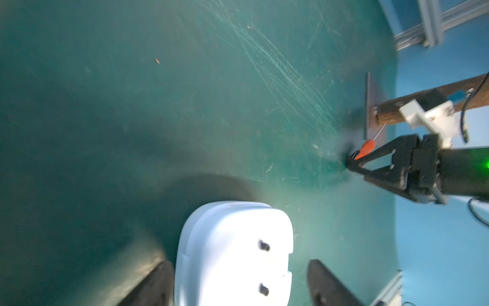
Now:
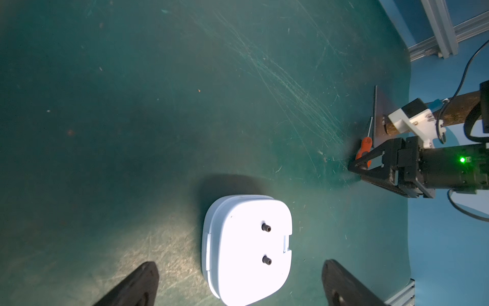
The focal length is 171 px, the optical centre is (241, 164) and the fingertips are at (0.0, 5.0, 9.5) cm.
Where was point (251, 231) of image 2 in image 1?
[245, 252]
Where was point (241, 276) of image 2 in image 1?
out of view
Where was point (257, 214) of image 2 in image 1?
[252, 229]
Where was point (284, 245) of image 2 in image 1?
[284, 267]
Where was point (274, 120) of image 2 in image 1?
[263, 106]
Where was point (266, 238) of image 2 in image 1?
[264, 260]
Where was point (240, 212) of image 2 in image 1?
[230, 227]
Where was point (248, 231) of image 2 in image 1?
[241, 251]
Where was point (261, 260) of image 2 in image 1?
[258, 291]
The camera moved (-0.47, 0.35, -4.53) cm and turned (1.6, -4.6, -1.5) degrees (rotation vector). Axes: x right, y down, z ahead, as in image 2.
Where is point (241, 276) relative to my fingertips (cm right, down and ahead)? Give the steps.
Same point in image 1: out of view, so can't triangulate
Estimated depth ≈ 15.0 cm
Right of the camera ≈ 0.0 cm
Down from the camera ≈ 9.1 cm
Offset = (right, down, depth) − fingertips = (0.0, 9.1, 15.0) − (0.0, 5.0, 9.5) = (0.0, 4.1, 5.5) cm
Would closing now pinch that exact spot? no
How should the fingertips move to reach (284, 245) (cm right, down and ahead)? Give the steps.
Same point in image 1: (284, 267)
Lens distortion: small
With the camera's turn undone = (284, 267) rotated by (-1.6, 4.6, 1.5) degrees = (297, 277)
Shift in y = 277 − 245 = 32 px
Pixels from centre = 277 − 164 = 113 px
Depth = (focal length × move down − pixels from centre × move ahead) / shift = (171 × 0.35 − 113 × (-4.53)) / 32 = (59.85 − (-511.89)) / 32 = 571.74 / 32 = 17.9 cm
Right of the camera ≈ 4.5 cm
Down from the camera ≈ 7.9 cm
Offset = (right, down, depth) − fingertips = (4.5, 7.9, 17.9) − (0.0, 5.0, 9.5) = (4.5, 2.9, 8.4) cm
Would closing now pinch that exact spot? no
